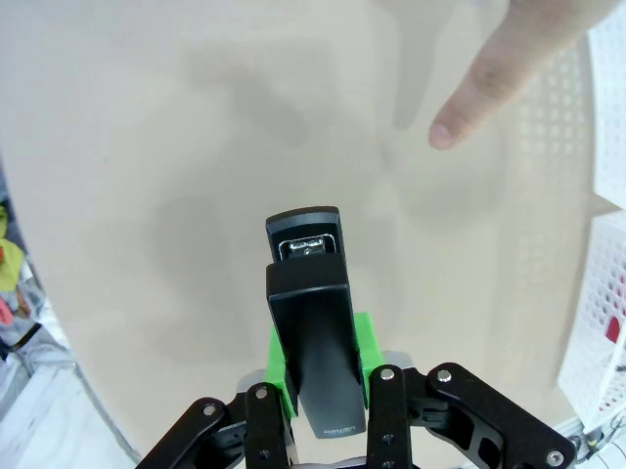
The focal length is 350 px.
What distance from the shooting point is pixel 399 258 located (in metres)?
0.219

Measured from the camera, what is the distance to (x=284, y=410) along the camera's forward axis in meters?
0.109

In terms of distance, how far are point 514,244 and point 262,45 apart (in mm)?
215

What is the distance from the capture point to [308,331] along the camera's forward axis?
0.381 feet

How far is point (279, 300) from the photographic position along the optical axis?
0.367ft

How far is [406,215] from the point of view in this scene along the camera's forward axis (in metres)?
0.210

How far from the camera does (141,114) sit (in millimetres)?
156

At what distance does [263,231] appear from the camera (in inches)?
7.56

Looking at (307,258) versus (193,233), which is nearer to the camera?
(307,258)

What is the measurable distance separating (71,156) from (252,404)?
15.0 centimetres

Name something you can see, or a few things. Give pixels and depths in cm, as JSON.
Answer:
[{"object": "black stapler", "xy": [311, 333], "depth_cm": 11.7}]

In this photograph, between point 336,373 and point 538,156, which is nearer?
point 336,373

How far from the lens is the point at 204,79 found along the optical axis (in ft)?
0.518

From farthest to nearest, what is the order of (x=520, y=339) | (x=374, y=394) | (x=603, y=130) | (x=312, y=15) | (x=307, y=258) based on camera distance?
1. (x=520, y=339)
2. (x=603, y=130)
3. (x=312, y=15)
4. (x=307, y=258)
5. (x=374, y=394)

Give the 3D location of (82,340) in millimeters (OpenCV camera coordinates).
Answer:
(-141, 62, 187)

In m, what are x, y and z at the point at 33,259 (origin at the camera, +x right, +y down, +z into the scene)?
(-0.158, 0.010, 0.163)

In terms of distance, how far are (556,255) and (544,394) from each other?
0.170m

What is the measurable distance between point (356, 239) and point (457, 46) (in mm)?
134
